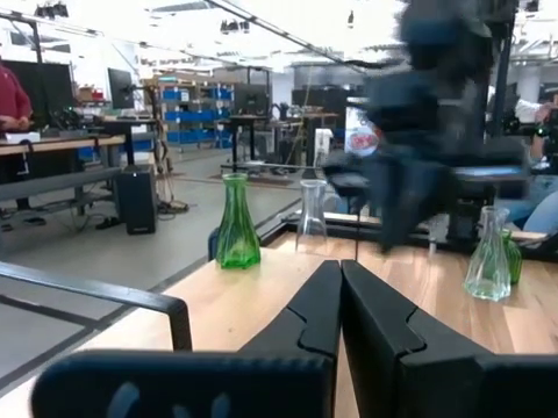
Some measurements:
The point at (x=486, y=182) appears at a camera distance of 28.1 cm.
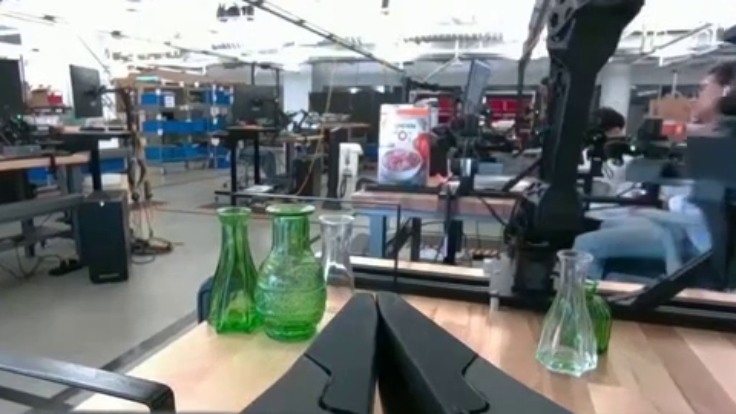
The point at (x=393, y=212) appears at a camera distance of 190.8 cm.
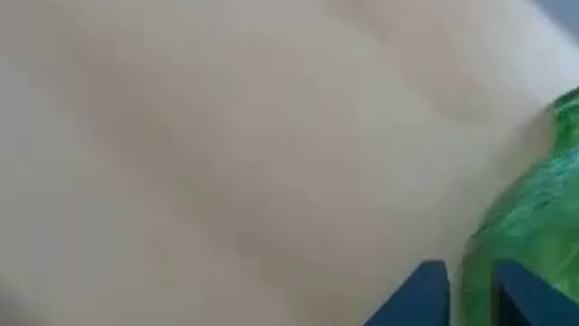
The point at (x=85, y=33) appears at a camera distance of 18.2 cm.
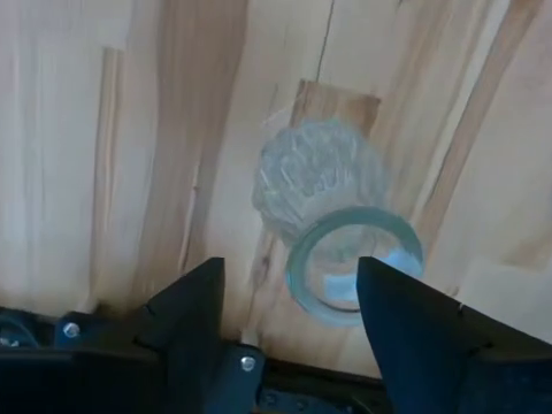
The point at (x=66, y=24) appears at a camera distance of 17.9 cm.
